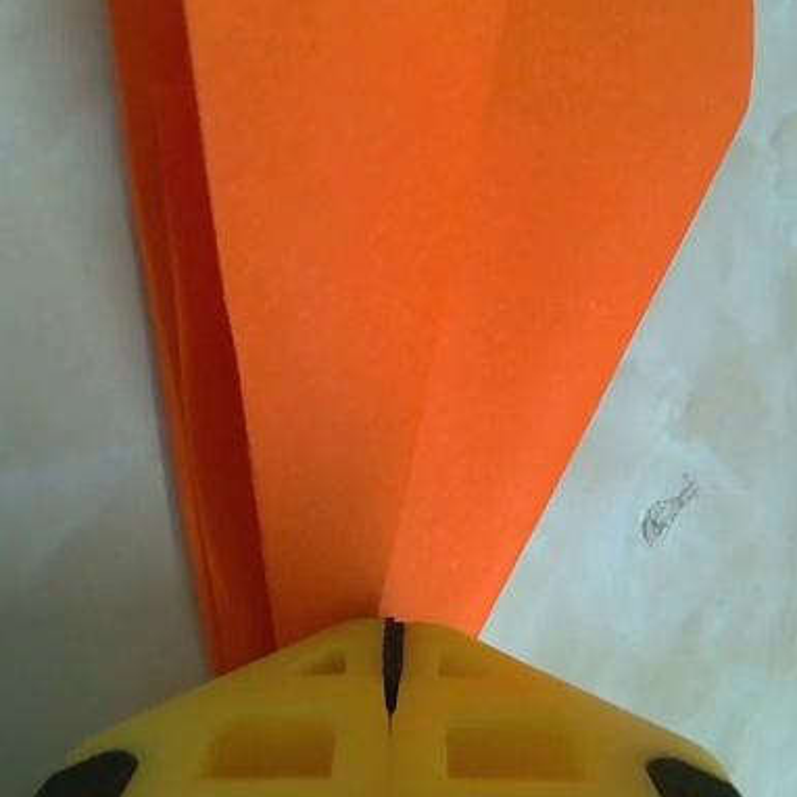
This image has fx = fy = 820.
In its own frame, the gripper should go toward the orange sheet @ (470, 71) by 0.9 centimeters to the right and 6.1 centimeters up.
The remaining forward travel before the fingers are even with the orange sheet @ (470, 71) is 3.1 centimeters.
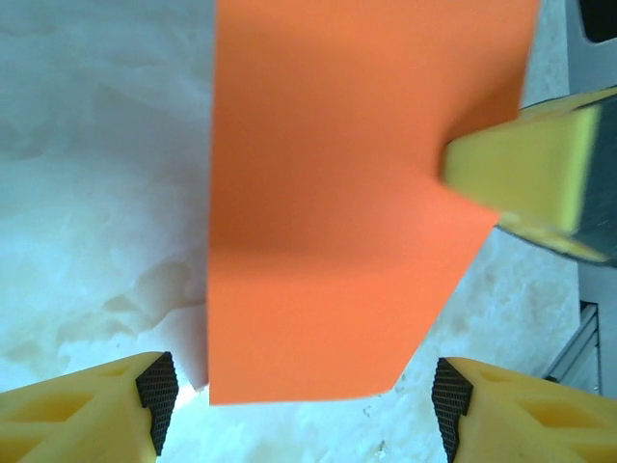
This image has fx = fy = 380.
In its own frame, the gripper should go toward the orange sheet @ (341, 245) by 1.2 centimeters to the right and 1.3 centimeters up.
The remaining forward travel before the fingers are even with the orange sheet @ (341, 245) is 4.4 centimeters.
